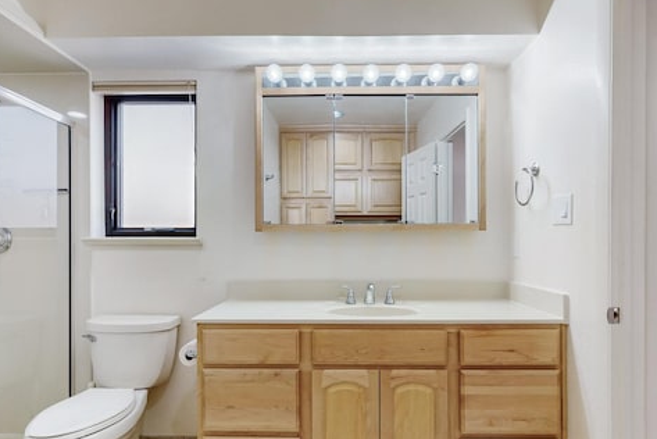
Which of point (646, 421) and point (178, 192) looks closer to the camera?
point (646, 421)

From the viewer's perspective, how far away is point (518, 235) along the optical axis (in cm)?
211

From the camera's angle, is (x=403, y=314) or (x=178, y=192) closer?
(x=403, y=314)

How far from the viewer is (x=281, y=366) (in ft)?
5.38

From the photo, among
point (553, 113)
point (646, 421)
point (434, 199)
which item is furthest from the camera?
point (434, 199)

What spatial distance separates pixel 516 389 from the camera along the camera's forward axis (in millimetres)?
1650

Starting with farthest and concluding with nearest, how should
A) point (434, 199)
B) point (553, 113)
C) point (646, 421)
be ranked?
1. point (434, 199)
2. point (553, 113)
3. point (646, 421)

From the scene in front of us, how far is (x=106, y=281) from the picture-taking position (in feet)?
7.07

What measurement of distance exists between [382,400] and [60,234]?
1.83m

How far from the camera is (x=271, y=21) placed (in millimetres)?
1863

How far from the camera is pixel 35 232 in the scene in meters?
2.03

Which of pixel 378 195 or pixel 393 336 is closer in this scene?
pixel 393 336

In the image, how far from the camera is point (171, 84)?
2222mm

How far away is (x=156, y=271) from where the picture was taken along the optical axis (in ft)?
7.13

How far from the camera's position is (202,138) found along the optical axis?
2209mm

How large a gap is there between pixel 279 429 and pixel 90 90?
196 cm

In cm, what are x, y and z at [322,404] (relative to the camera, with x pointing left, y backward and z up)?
(2, -163, -74)

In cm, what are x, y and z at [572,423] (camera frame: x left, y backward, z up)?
(-92, -161, -77)

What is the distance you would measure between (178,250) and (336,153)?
0.98 metres

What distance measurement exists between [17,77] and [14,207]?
758 millimetres

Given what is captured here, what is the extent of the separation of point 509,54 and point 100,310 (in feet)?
7.97

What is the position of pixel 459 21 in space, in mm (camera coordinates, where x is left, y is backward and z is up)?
(-558, -1896, 850)

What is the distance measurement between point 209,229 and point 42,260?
2.79ft
